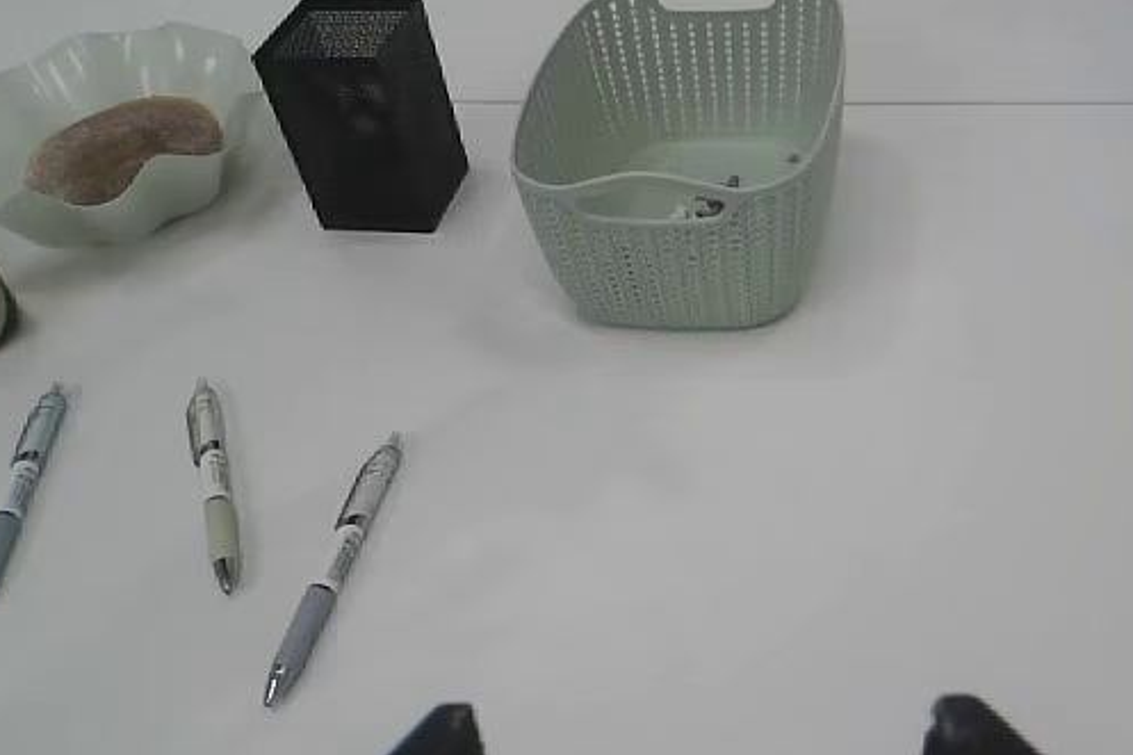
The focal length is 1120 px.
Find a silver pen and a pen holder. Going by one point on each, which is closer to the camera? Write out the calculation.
Silver pen: pixel (370, 484), depth ≈ 51.4 cm
Pen holder: pixel (349, 71), depth ≈ 59.1 cm
Compare the depths: 51.4 < 59.1
Closer: silver pen
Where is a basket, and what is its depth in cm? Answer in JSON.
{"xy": [680, 131], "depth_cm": 69.2}
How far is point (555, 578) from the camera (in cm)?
47.9
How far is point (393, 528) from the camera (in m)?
0.508
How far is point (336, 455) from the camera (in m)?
0.544
